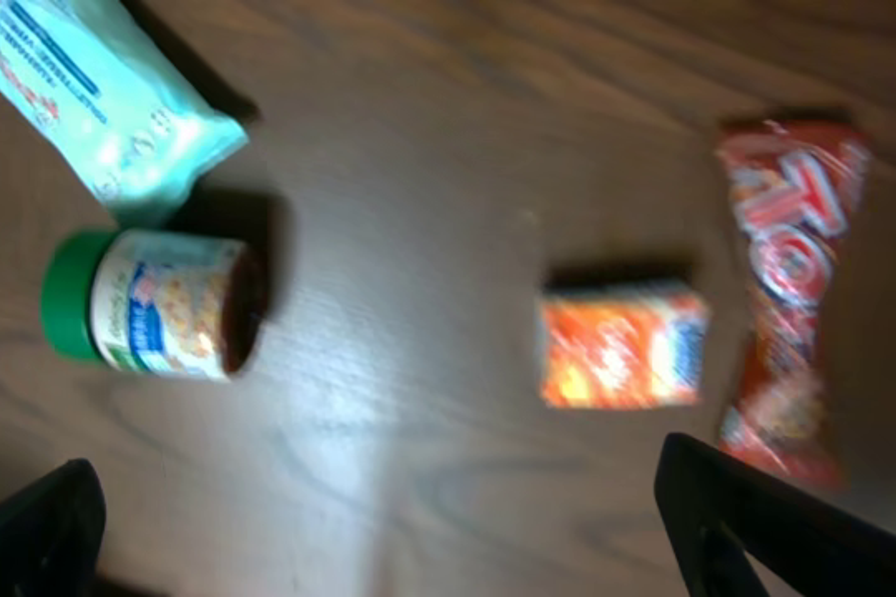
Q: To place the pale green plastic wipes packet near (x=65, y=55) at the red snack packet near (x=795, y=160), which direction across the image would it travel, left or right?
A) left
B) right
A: B
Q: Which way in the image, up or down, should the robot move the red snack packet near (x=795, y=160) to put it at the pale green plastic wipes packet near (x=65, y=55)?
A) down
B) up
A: B
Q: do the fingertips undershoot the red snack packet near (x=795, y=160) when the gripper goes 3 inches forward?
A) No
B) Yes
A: B
